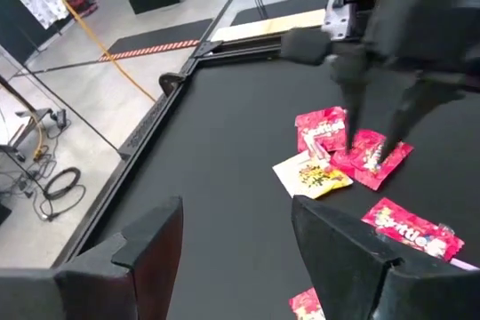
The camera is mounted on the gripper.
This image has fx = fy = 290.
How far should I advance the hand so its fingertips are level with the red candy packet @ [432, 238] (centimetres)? It's 15 centimetres.
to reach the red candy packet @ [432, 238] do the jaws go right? Yes
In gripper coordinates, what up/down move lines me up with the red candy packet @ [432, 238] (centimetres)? You'd move 11 centimetres down.
